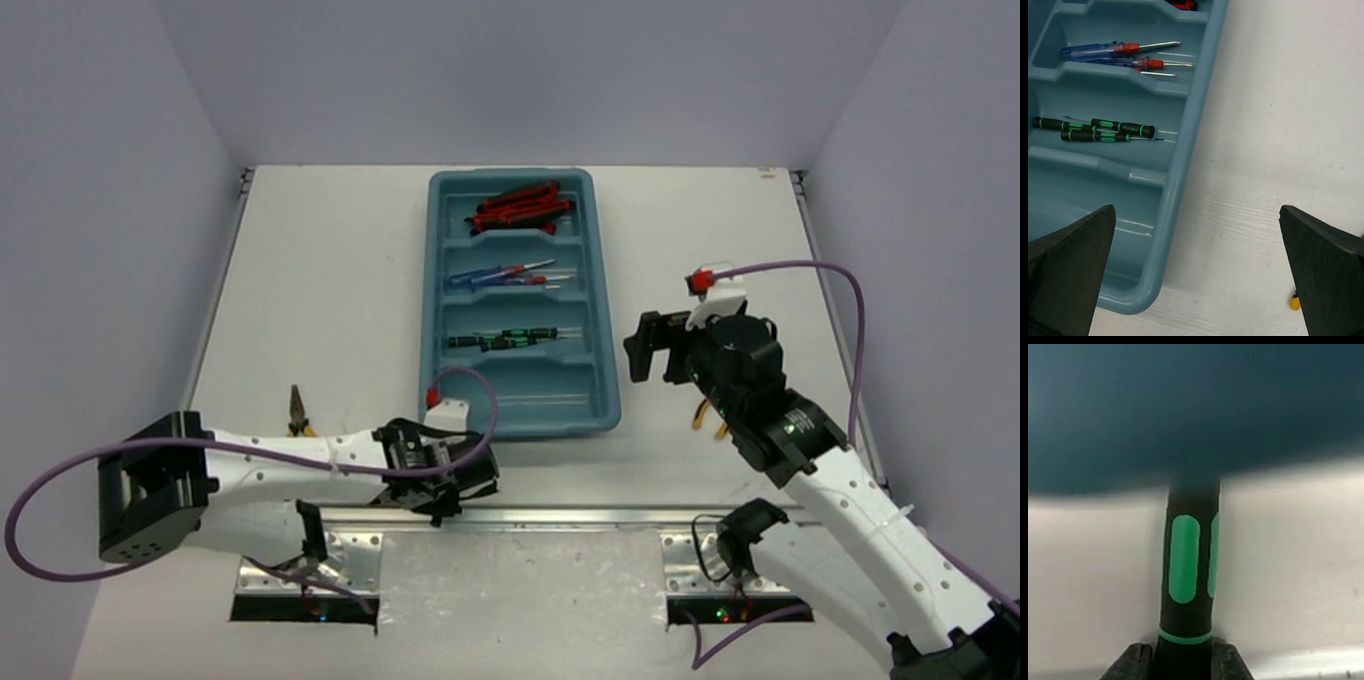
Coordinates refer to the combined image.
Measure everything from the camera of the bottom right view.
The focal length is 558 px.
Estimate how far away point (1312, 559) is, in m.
0.145
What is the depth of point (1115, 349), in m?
0.115
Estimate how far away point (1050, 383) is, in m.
0.117
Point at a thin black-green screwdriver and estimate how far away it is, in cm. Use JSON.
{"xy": [1185, 566], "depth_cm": 12.8}
